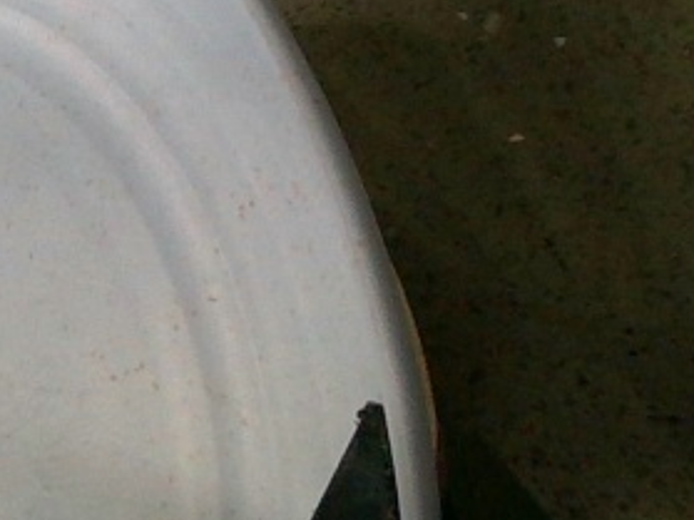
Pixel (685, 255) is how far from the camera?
About 20.0 centimetres.

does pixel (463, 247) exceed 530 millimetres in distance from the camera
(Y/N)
N

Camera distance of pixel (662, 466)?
I'd say 19.0 centimetres.

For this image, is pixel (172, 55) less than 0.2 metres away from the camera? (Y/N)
Y

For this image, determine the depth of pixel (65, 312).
Roughly 13.6 centimetres from the viewpoint.

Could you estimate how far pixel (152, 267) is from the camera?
Somewhere near 13.0 centimetres.

